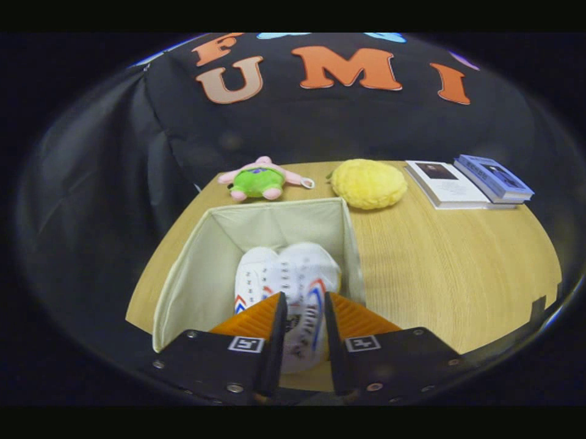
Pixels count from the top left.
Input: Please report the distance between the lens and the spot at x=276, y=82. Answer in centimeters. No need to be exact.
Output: 56 cm.
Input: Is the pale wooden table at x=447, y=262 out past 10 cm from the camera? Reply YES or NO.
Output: YES.
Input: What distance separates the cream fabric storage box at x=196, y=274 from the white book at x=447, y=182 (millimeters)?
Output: 638 mm.
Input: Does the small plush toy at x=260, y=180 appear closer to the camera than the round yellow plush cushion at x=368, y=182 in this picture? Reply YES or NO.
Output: NO.
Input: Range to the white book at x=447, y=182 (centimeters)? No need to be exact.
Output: 44 cm.
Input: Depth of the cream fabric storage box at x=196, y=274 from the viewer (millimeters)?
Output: 209 mm.
